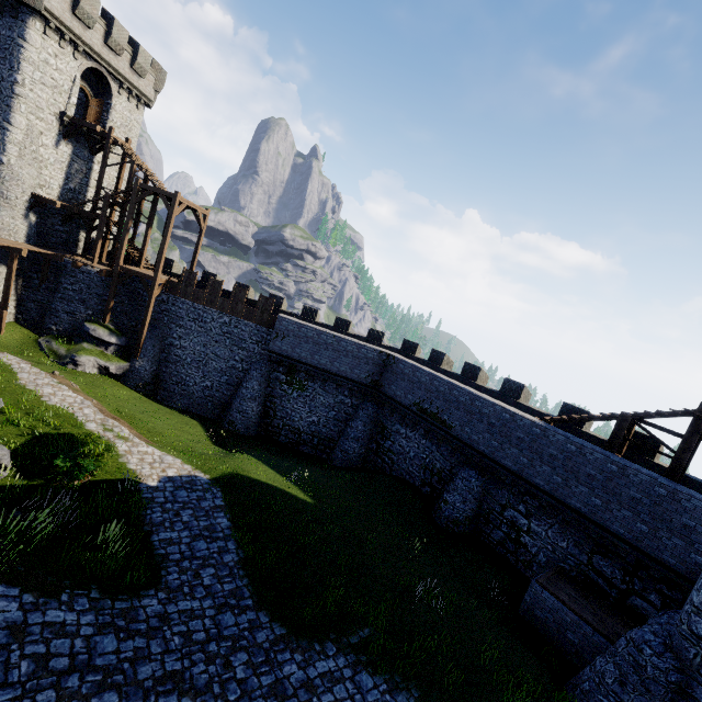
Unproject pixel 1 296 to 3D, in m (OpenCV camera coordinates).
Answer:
(-22.47, -3.49, 22.58)

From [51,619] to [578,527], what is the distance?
17.4 m

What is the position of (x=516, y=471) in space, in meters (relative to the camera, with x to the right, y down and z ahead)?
(7.66, 5.58, 16.30)

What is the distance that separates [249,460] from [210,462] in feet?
8.15

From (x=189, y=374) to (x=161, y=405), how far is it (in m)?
2.86

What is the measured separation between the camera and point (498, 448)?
56.2 feet

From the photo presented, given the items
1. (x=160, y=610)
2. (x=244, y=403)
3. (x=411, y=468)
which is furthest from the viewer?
(x=244, y=403)

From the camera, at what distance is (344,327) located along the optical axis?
92.8 ft

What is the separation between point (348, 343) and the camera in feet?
78.7

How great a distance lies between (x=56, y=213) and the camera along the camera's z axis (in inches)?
1034

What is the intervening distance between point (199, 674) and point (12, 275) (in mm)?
26383

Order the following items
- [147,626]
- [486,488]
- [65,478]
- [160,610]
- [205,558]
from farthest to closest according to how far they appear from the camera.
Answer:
[486,488] > [65,478] > [205,558] > [160,610] > [147,626]

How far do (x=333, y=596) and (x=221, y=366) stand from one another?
18.6 metres

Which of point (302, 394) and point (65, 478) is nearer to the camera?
point (65, 478)

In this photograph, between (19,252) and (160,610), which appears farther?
(19,252)

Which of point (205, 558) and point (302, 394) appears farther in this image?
point (302, 394)

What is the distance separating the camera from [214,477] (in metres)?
15.3

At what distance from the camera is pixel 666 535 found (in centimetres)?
1225

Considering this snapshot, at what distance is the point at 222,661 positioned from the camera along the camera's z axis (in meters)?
8.27

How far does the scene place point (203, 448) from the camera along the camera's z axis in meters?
20.1

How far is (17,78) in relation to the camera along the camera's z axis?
71.4 ft

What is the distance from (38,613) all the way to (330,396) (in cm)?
1857

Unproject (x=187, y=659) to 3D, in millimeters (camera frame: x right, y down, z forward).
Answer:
(-3741, 7044, 8008)
